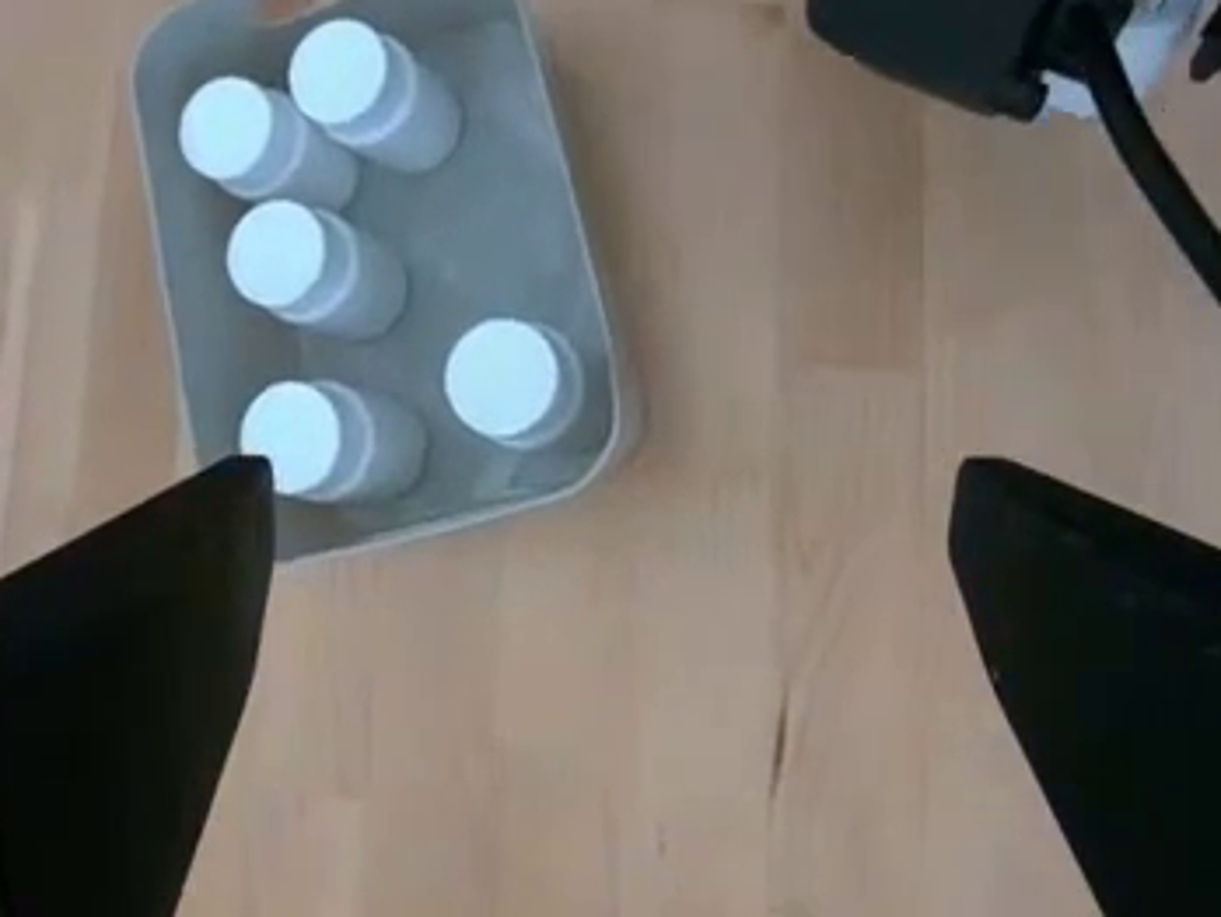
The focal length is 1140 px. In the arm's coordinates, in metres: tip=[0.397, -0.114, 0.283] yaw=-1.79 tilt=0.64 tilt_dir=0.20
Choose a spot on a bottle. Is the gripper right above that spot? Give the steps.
Bottle: pixel (372, 96)
Where the gripper would land: (753, 549)
Gap right in the picture ≈ -0.110 m
Gap up in the picture ≈ 0.145 m
Picture right, in the arm's axes = (cos(yaw), sin(yaw)) = (cos(-1.79), sin(-1.79)) = (-0.217, -0.976)
Picture up, in the arm's axes = (-sin(yaw), cos(yaw)) = (0.976, -0.217)
Move = gap right × picture right + gap up × picture up = -0.110 × (-0.217, -0.976) + 0.145 × (0.976, -0.217) = (0.165, 0.076) m
Target = tip + move = (0.397, -0.114) + (0.165, 0.076) = (0.562, -0.038) m
Length of the move = √(0.165² + 0.076²) = 0.182 m
Lined up (within 0.02 m)? 0.182 ≥ 0.02, so no
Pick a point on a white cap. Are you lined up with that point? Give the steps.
White cap: pixel (512, 362)
Where the gripper would land: (753, 549)
Gap right in the picture ≈ -0.064 m
Gap up in the picture ≈ 0.053 m
Picture right, in the arm's axes = (cos(yaw), sin(yaw)) = (cos(-1.79), sin(-1.79)) = (-0.217, -0.976)
Picture up, in the arm's axes = (-sin(yaw), cos(yaw)) = (0.976, -0.217)
Move = gap right × picture right + gap up × picture up = -0.064 × (-0.217, -0.976) + 0.053 × (0.976, -0.217) = (0.066, 0.051) m
Target = tip + move = (0.397, -0.114) + (0.066, 0.051) = (0.463, -0.063) m
Length of the move = √(0.066² + 0.051²) = 0.083 m
Lined up (within 0.02 m)? 0.083 ≥ 0.02, so no
